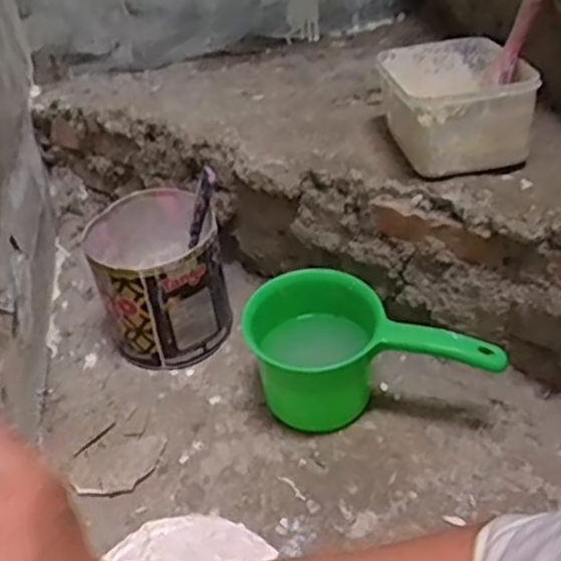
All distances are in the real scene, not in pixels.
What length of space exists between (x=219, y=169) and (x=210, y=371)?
23.9 cm

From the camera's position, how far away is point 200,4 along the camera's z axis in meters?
1.02

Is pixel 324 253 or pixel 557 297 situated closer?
pixel 557 297

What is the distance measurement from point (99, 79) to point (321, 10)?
1.143 ft

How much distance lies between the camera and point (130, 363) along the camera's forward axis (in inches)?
33.11

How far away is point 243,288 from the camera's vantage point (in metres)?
0.91

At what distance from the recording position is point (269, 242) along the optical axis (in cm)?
86.0

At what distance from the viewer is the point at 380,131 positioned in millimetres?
836

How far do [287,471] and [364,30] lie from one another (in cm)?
71.5

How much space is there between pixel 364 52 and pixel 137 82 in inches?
12.74

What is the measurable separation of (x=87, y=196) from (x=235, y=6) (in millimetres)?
347

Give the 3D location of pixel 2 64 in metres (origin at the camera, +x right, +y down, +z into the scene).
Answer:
(-0.348, -0.270, 0.906)

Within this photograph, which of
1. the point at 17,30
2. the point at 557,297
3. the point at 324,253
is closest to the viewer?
the point at 557,297

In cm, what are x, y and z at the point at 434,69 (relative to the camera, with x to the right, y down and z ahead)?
(17.5, -24.0, 81.0)

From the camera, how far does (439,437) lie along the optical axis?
716 mm

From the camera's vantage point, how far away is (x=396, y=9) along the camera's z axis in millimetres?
1088

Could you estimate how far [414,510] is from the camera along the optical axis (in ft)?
2.13

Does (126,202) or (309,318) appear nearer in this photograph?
(309,318)

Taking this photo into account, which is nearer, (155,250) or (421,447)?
(421,447)

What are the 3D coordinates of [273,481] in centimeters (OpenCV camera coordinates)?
(-0.7, 19.3, 69.6)

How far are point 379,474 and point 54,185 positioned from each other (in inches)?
24.80

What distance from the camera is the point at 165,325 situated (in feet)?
2.58

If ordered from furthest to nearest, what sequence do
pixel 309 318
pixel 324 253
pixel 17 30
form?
pixel 17 30, pixel 324 253, pixel 309 318
